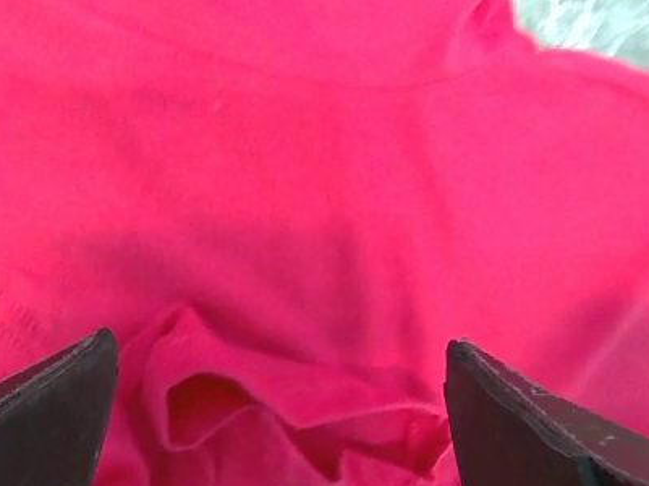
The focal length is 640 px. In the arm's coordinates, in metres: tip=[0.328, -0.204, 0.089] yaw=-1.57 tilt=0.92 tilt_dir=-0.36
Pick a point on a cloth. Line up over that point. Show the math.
Cloth: at (250, 127)
Going straight down, the gripper lands at: (198, 320)
Error right in the picture: about 0.017 m
Error up in the picture: about 0.066 m
Picture right, in the arm's axes = (cos(yaw), sin(yaw)) = (cos(-1.57), sin(-1.57)) = (0.001, -1.000)
Picture up, in the arm's axes = (-sin(yaw), cos(yaw)) = (1.000, 0.001)
Move = error right * picture right + error up * picture up = 0.017 * (0.001, -1.000) + 0.066 * (1.000, 0.001) = (0.066, -0.017) m
Goal = tip + move = (0.328, -0.204) + (0.066, -0.017) = (0.394, -0.221) m
Length of the move = sqrt(0.066^2 + (-0.017)^2) = 0.068 m
Lined up before the move (within 0.02 m)? 0.068 >= 0.02, so no
